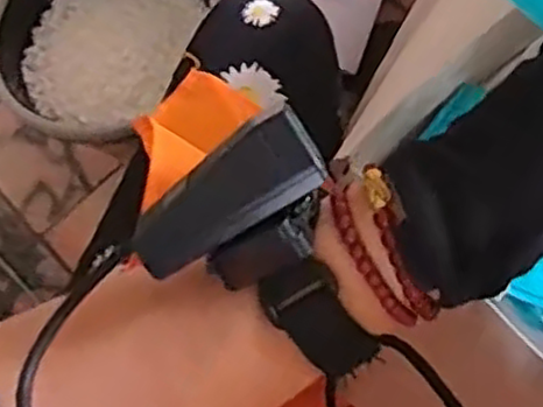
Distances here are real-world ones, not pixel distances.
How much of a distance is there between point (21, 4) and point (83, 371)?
2.217 ft

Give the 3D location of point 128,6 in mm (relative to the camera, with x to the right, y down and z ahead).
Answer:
(-159, -223, 925)

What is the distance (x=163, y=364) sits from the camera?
1.024 feet

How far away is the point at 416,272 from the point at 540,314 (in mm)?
189

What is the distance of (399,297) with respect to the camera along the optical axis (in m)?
0.30

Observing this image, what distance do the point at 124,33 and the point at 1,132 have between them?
0.30 metres

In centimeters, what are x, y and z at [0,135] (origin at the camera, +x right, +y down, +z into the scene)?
(-34.8, -9.3, 112.4)

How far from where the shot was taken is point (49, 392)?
0.32 metres

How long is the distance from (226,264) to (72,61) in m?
0.67

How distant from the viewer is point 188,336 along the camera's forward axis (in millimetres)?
312

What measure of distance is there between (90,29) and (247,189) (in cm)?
68.9

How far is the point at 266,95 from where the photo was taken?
552 mm

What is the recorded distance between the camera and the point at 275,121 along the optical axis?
284mm

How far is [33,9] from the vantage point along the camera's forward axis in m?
0.92

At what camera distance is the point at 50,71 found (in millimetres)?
911

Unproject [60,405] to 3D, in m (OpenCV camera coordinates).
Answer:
(-0.073, 0.070, 0.315)

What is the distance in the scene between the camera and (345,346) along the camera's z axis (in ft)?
1.10
